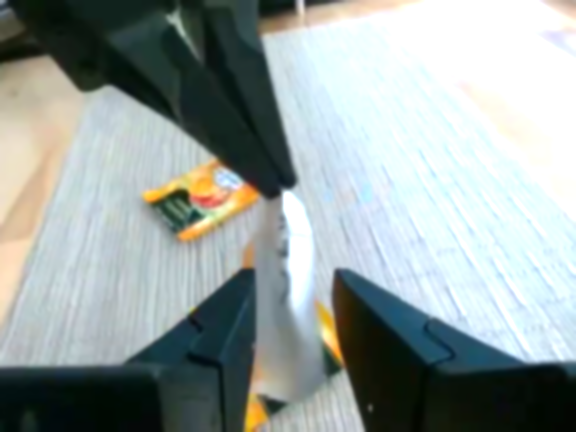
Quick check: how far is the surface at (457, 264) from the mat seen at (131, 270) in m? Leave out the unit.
0.204
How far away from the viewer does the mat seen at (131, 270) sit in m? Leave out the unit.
0.250
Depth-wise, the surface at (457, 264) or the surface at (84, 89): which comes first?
surface at (84, 89)
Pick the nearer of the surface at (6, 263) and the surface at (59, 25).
surface at (59, 25)
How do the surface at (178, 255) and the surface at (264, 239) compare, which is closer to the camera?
surface at (264, 239)
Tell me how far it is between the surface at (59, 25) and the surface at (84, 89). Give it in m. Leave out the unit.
0.033
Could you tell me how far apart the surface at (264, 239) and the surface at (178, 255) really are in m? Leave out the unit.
0.160
